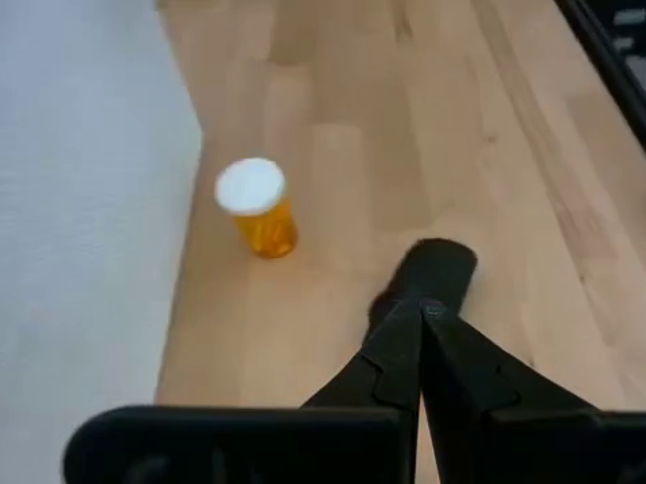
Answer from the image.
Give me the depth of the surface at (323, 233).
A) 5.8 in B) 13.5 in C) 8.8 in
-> B)
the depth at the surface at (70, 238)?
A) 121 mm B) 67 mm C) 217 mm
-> C)
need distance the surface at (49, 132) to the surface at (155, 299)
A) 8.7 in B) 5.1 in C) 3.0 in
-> B)
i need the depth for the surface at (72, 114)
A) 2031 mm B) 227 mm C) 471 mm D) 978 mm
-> B)
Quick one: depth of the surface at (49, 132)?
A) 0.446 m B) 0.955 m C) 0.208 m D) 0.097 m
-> C)
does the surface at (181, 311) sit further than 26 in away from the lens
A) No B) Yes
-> A)
